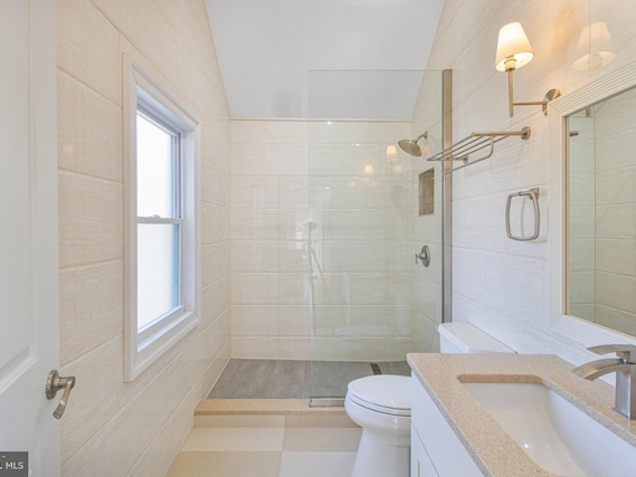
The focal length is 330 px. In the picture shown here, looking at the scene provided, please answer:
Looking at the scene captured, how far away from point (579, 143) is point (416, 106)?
158 centimetres

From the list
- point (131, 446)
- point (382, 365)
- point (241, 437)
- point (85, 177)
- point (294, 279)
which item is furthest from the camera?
point (294, 279)

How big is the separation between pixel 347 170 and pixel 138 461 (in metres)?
2.14

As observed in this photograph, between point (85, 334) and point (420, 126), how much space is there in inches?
92.8

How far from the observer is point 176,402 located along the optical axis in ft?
5.87

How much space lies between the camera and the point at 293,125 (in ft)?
9.64

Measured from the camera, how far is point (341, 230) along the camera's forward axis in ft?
8.73

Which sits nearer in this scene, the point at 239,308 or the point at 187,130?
the point at 187,130

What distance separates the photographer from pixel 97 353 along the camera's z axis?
1.09 metres

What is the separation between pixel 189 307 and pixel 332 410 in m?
1.14

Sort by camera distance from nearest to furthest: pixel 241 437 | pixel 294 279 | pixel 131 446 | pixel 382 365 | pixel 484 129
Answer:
pixel 131 446 → pixel 484 129 → pixel 241 437 → pixel 382 365 → pixel 294 279

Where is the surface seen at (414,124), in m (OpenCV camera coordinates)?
(0.72, -0.86, 2.52)

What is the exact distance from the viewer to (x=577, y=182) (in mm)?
1119

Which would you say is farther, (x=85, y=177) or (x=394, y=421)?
(x=394, y=421)

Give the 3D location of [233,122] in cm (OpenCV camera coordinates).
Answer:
(-76, -104, 292)

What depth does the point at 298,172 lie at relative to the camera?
9.69 feet

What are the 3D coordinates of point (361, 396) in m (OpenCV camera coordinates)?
(0.21, 0.77, 1.63)

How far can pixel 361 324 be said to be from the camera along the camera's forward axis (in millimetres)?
2635

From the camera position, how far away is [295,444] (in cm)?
199

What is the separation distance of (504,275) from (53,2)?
186 centimetres

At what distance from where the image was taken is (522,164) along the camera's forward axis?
141 centimetres

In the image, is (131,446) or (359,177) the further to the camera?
(359,177)

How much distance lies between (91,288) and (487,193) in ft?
5.78
